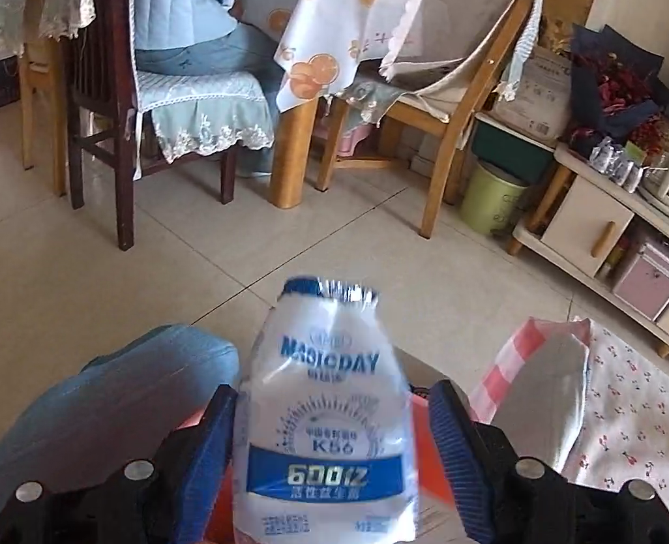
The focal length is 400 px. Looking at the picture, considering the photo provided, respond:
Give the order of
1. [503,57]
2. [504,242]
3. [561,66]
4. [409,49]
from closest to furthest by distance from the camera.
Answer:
[503,57] → [409,49] → [561,66] → [504,242]

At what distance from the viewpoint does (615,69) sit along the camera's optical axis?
0.984 metres

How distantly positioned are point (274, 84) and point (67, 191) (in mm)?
778

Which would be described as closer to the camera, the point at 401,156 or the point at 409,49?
the point at 409,49

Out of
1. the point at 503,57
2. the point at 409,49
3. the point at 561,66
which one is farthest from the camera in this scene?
the point at 561,66

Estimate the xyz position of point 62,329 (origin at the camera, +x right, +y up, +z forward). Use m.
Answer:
(-0.627, -0.125, 0.762)

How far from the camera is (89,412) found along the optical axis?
0.200 metres

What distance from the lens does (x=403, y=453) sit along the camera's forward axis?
0.103 metres

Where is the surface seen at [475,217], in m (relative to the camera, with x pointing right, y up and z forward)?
(0.541, 0.212, 1.462)

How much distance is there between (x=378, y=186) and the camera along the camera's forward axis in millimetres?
1570

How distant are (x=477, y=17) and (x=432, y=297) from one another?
833 mm

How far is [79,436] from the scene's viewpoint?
18.7 centimetres

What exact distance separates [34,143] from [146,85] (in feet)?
3.142

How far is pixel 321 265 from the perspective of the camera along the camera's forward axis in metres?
1.126

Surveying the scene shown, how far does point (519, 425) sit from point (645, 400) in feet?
0.619

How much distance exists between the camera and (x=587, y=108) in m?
1.066

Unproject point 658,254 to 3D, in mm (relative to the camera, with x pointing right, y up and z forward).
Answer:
(1076, 72, 1007)

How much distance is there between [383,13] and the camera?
932 mm

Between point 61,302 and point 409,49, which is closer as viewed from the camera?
point 61,302

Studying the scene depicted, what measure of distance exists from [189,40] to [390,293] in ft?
2.809

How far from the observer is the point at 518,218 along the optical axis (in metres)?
1.399

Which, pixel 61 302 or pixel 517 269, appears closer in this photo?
pixel 61 302

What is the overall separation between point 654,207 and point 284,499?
58.14 inches
